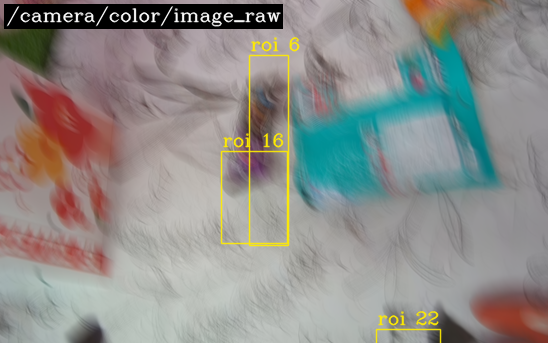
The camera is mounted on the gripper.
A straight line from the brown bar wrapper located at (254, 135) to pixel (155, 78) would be 22 cm long.
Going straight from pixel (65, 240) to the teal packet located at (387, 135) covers 33 cm.
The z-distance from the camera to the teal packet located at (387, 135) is 30 cm.
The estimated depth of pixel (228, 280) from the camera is 34 cm.
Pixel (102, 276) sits 38 cm from the camera.
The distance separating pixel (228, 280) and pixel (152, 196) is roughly 14 cm.
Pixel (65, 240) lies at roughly 34 cm from the camera.
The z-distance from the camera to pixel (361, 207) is 32 cm.
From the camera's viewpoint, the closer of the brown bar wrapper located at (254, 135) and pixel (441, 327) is pixel (441, 327).
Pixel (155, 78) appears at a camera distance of 48 cm.
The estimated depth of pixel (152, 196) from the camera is 40 cm.
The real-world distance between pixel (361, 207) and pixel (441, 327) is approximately 22 cm.
